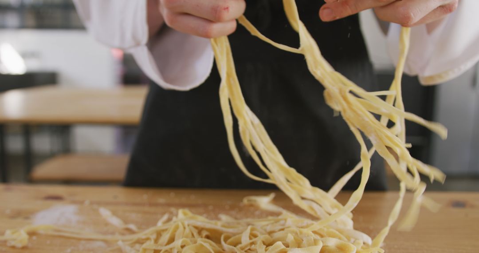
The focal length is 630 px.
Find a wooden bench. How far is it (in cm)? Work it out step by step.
Position in the image: (81, 168)
Edge pixels: (31, 172), (126, 165)
Apparent span = √((126 - 31)² + (172 - 165)²) = 95 px
Physical span ≈ 42.0 cm
Distance from the camera = focal length · physical span / apparent span = 630 · 42.0 / 95 = 278.5 cm
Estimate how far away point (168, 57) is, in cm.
145.9
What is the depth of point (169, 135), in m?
1.531
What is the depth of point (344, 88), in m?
1.119
